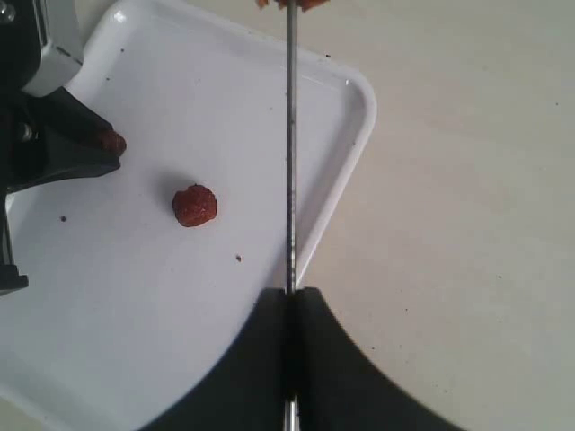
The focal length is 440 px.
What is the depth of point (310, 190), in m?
0.262
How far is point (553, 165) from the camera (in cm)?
24.7
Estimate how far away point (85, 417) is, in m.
0.252
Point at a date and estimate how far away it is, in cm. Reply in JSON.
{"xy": [195, 205], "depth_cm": 24.9}
